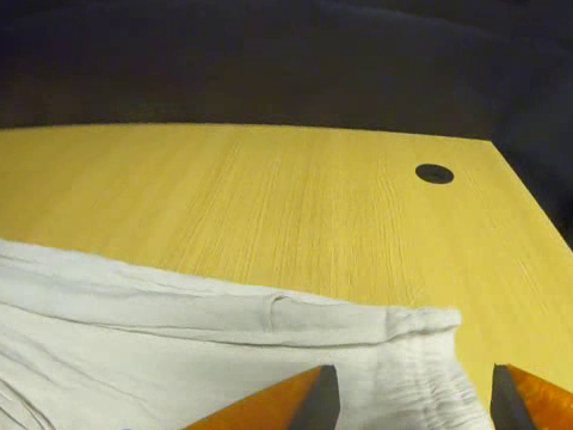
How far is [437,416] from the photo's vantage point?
0.738ft

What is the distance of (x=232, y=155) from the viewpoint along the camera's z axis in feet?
1.909

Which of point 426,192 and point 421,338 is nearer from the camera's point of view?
point 421,338

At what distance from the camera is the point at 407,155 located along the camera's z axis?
0.582 metres

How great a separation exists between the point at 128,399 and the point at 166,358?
5.4 centimetres

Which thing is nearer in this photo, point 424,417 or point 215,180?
point 424,417

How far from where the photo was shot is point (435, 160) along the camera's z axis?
0.573 metres

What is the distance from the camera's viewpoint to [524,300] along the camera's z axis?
1.068ft

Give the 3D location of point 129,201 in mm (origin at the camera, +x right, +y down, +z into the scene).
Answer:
(-215, -19, 485)

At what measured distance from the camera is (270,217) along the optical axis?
0.459 meters

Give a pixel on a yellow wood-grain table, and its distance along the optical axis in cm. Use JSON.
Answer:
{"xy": [272, 201], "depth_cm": 48.8}

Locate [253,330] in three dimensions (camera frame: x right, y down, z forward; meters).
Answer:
(-0.032, 0.106, 0.305)

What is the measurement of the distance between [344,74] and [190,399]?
1.669 ft

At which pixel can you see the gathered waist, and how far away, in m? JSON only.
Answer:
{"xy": [417, 366], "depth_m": 0.267}

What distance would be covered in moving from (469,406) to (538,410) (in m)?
0.177

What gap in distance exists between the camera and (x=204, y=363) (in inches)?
10.98

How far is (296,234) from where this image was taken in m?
0.432

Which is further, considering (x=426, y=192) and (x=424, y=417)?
(x=426, y=192)

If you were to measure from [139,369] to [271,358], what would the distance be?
0.368 feet
